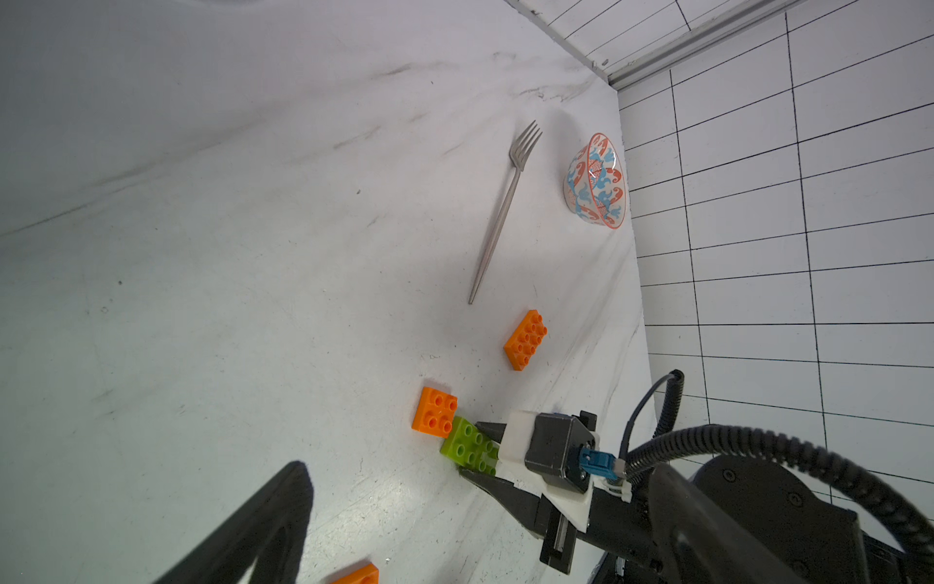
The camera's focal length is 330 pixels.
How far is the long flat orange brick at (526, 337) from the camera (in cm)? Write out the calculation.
Real span ~ 6.3 cm
Edges: (510, 362), (541, 316)
Apparent span = sqrt((541 - 510)**2 + (362 - 316)**2) = 55 px
Distance = focal length * real span / apparent span = 330 * 6.3 / 55 = 37.8 cm
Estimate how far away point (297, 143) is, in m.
0.210
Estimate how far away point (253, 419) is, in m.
0.183
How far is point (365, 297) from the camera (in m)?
0.237
